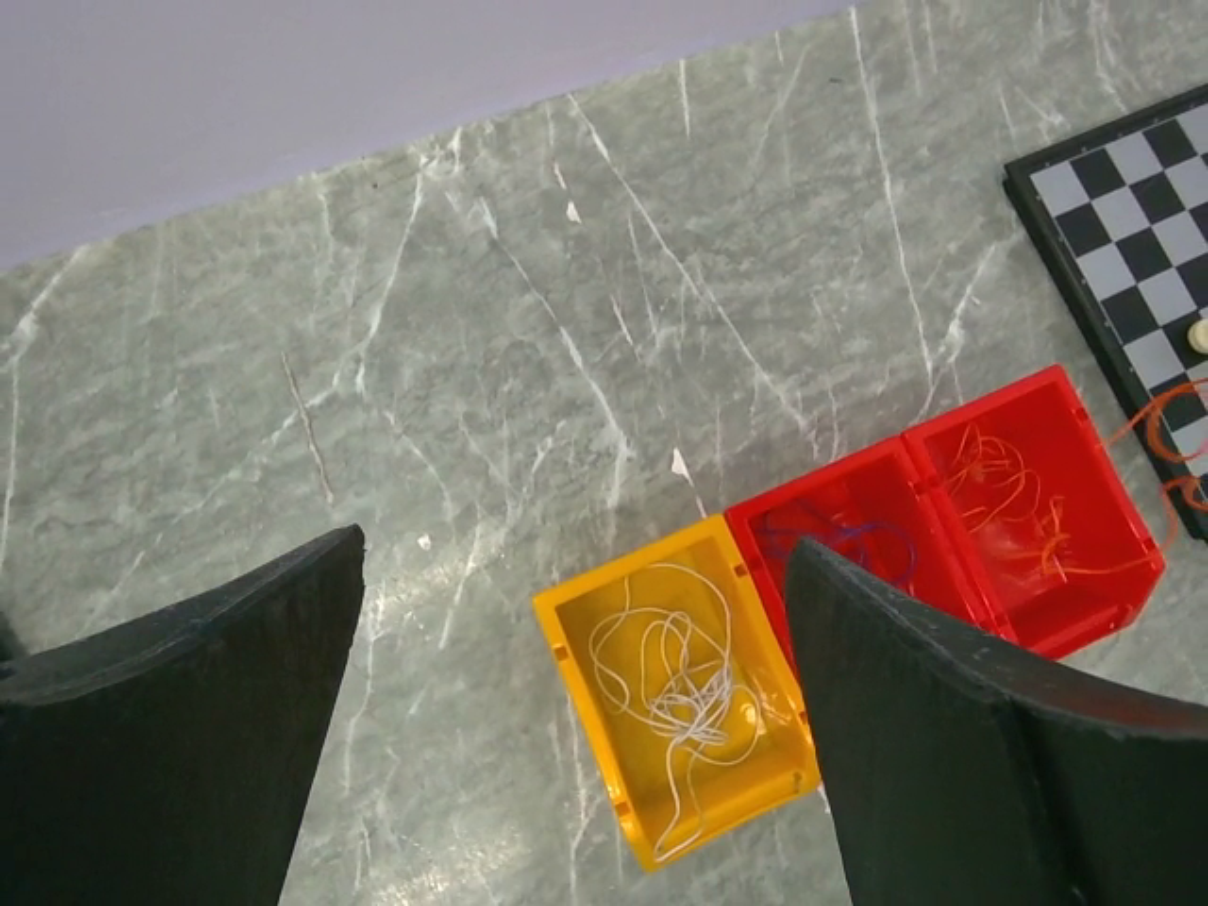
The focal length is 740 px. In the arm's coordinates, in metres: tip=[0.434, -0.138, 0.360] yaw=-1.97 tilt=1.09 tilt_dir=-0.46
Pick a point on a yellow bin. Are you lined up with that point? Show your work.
Yellow bin: at (682, 791)
Spot straight below the gripper: (537, 589)
Gap right in the picture ≈ 0.094 m
Gap up in the picture ≈ -0.124 m
Picture right, in the arm's axes = (cos(yaw), sin(yaw)) = (cos(-1.97), sin(-1.97)) = (-0.389, -0.921)
Picture up, in the arm's axes = (-sin(yaw), cos(yaw)) = (0.921, -0.389)
Move = gap right × picture right + gap up × picture up = 0.094 × (-0.389, -0.921) + (-0.124) × (0.921, -0.389) = (-0.151, -0.038) m
Target = tip + move = (0.434, -0.138) + (-0.151, -0.038) = (0.283, -0.176) m
Distance to move = √((-0.151)² + (-0.038)²) = 0.156 m
Lined up (within 0.02 m)? 0.156 ≥ 0.02, so no
